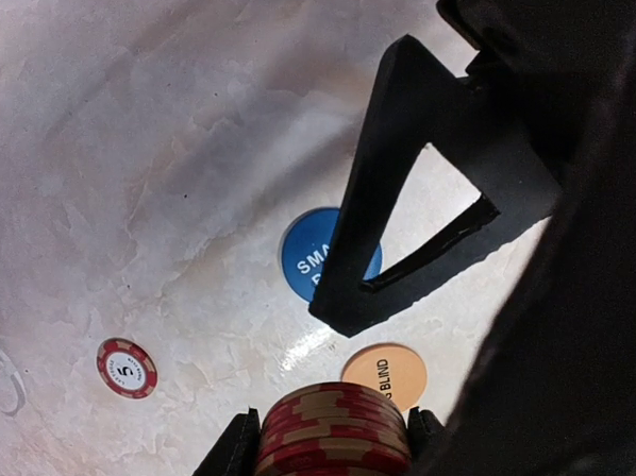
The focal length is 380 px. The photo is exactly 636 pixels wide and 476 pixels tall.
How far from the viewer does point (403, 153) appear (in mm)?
88

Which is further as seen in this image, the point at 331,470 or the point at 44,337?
the point at 44,337

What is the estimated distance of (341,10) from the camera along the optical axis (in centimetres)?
15.6

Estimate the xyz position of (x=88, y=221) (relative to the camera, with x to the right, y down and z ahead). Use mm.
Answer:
(-122, -9, 174)

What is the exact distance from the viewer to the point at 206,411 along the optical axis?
0.200 m

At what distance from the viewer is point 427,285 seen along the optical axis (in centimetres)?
9.9

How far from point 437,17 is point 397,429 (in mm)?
178

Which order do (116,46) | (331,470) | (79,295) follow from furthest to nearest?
(79,295), (116,46), (331,470)

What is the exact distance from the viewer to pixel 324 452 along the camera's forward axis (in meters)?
0.065

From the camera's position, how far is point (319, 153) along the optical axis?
0.562ft

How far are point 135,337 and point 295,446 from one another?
15.7 cm

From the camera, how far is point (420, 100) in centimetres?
8.3

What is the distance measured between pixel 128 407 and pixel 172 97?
0.184 meters

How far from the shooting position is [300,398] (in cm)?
8.4

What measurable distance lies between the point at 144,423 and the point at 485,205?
0.228 m

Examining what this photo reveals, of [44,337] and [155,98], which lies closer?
[155,98]

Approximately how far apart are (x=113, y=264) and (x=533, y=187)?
0.192m

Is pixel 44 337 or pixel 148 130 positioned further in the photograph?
pixel 44 337

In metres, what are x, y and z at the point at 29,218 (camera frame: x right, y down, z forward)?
(-0.167, -0.012, 0.173)

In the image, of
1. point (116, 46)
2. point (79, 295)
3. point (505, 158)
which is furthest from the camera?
point (79, 295)

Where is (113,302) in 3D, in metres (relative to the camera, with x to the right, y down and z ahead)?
(-0.113, 0.035, 0.184)

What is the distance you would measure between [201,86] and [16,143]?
0.392 feet

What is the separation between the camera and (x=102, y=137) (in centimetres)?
16.6
